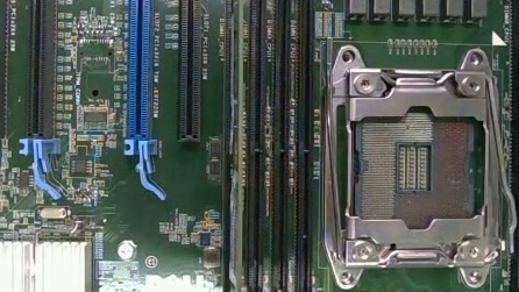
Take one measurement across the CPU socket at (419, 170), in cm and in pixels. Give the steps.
Real size ≈ 8.2 cm
Edges: (418, 72), (420, 267)
Apparent size = √((420 − 418)² + (267 − 72)²) = 195 px
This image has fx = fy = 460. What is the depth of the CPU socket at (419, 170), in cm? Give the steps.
Distance = focal length × real size / apparent size = 460 × 8.2 / 195 = 19.3 cm
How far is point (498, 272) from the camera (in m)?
0.197
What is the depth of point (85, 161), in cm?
19.2
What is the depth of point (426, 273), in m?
0.196
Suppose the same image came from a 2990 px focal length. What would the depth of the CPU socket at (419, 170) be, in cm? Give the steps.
Distance = focal length × real size / apparent size = 2990 × 8.2 / 195 = 125.7 cm
